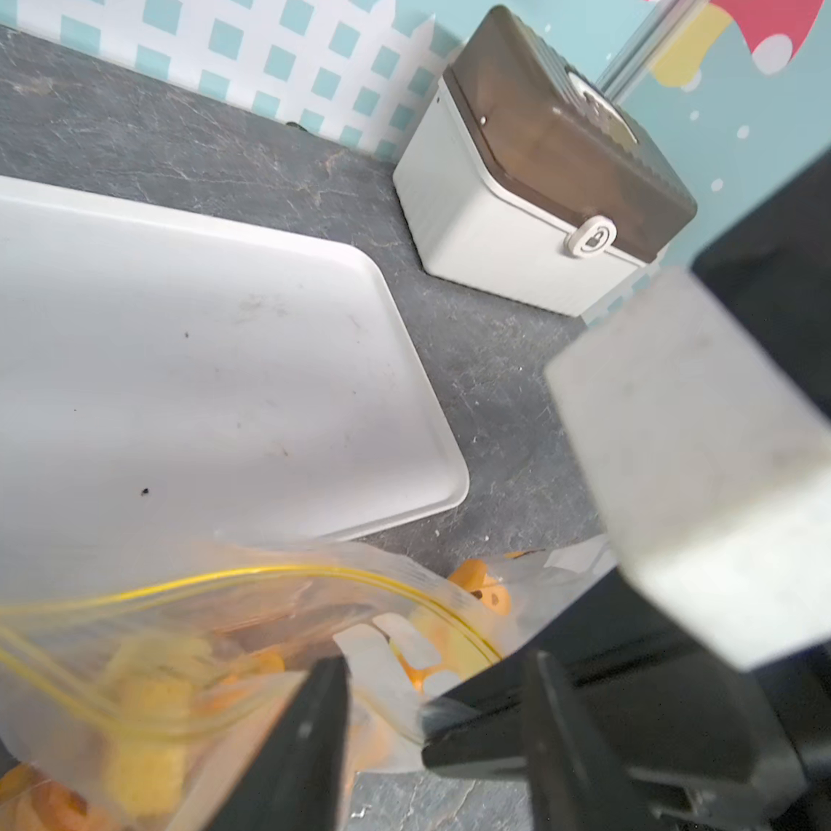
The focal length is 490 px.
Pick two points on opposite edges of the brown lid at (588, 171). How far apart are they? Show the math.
True span ≈ 33.2 cm
Edge pixels: (458, 56), (668, 241)
Span in pixels = sqrt((668 - 458)^2 + (241 - 56)^2) = 280 px
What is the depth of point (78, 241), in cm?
33.1
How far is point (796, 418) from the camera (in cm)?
3.9
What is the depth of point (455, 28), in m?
0.609
